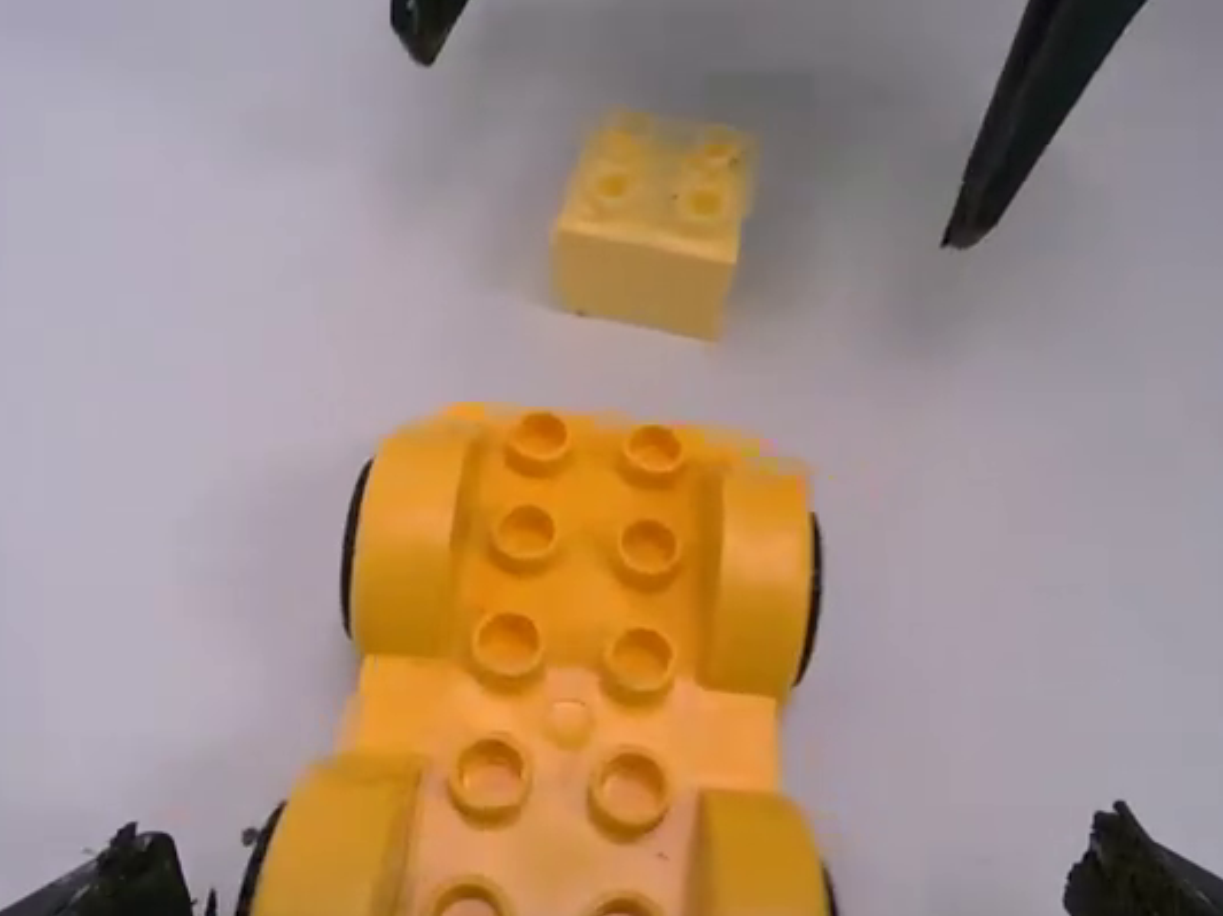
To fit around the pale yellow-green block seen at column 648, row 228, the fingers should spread 3.1 centimeters.
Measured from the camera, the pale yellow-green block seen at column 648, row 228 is 15.7 centimeters away.
